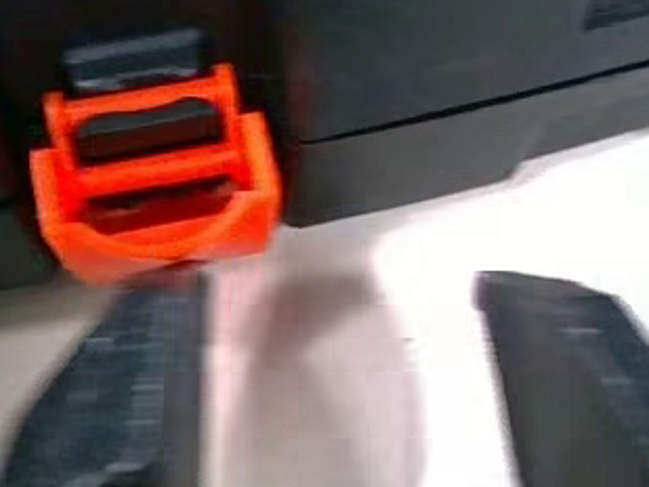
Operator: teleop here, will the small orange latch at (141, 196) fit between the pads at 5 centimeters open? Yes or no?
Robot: Yes.
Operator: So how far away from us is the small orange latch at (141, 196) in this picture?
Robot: Approximately 102 millimeters.
